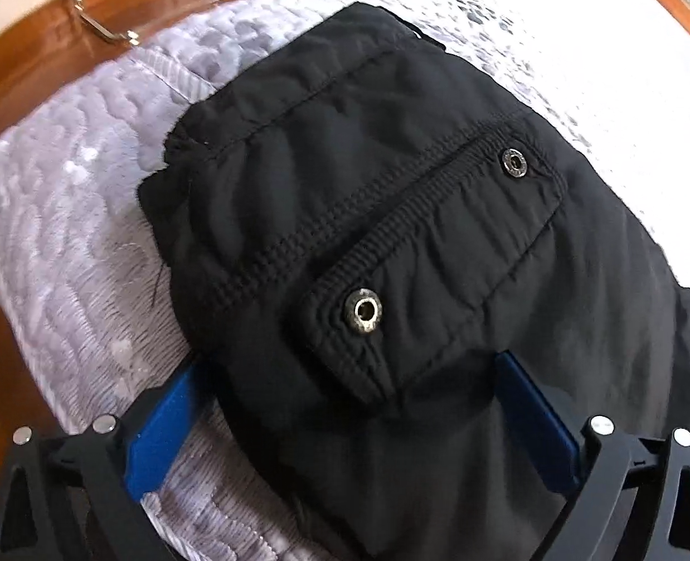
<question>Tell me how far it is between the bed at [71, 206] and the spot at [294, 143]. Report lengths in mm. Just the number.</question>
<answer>127</answer>
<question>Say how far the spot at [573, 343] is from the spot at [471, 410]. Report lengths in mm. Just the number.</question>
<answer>50</answer>
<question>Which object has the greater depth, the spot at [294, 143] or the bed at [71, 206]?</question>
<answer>bed at [71, 206]</answer>
